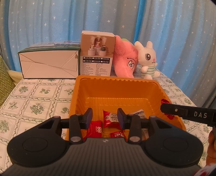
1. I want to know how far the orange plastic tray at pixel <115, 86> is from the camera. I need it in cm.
about 31.5 cm
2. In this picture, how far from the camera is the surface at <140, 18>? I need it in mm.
about 495 mm
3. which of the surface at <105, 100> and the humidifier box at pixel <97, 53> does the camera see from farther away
the humidifier box at pixel <97, 53>
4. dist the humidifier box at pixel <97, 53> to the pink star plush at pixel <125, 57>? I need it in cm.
about 12.5 cm
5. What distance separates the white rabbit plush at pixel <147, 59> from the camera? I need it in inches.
about 16.1 in
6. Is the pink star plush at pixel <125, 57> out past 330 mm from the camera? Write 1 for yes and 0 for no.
1
